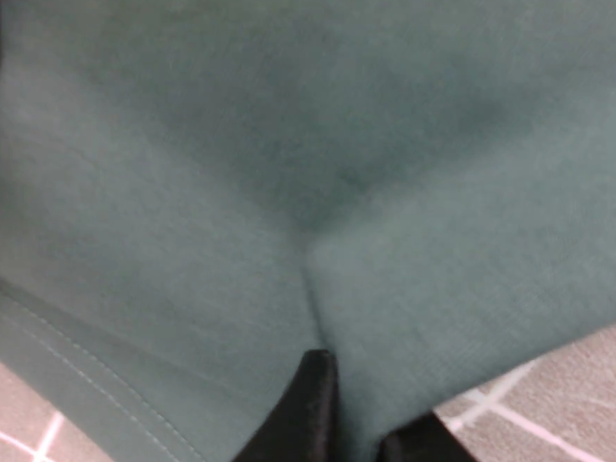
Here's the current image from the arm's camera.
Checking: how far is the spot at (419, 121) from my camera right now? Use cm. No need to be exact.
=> 10 cm.
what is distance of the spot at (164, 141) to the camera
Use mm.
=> 115 mm.
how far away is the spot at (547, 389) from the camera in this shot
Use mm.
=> 127 mm.
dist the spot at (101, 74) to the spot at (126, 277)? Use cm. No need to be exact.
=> 4 cm.
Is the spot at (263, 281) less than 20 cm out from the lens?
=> Yes.
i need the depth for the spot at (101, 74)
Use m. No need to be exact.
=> 0.11 m.
